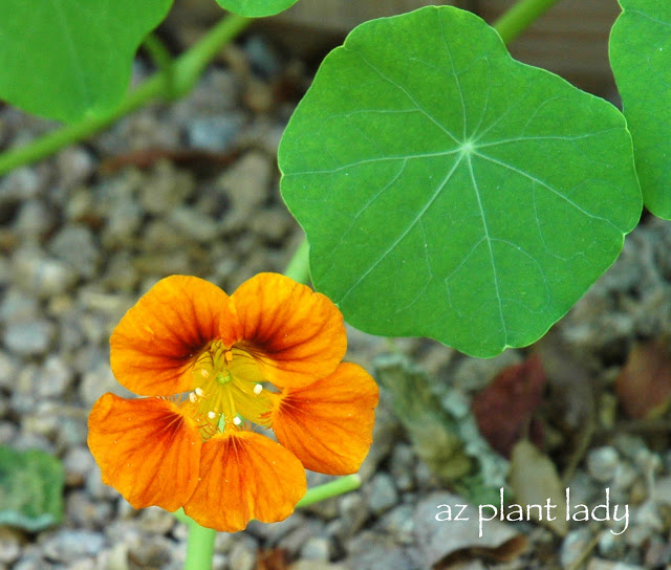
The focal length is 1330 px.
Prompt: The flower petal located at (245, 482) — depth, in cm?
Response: 22.7 cm

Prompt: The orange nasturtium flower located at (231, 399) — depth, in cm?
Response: 24.2 cm

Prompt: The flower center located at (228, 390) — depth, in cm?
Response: 24.3 cm

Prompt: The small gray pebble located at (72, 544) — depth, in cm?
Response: 28.0 cm

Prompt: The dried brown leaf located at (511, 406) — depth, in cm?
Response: 29.0 cm

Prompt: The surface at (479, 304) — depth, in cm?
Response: 24.0 cm

